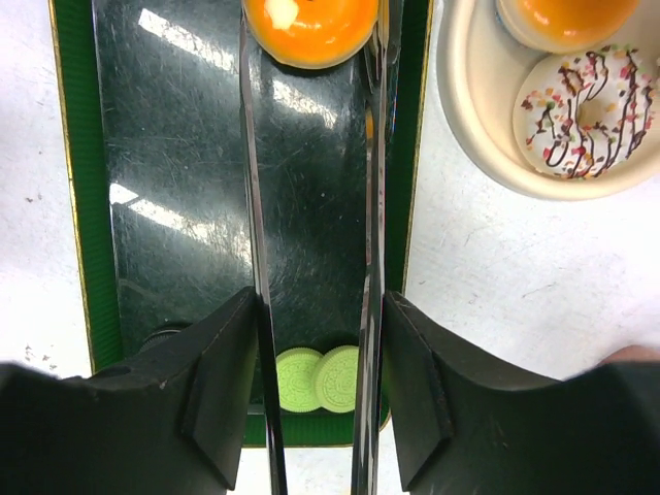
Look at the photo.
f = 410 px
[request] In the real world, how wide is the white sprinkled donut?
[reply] about 6.8 centimetres
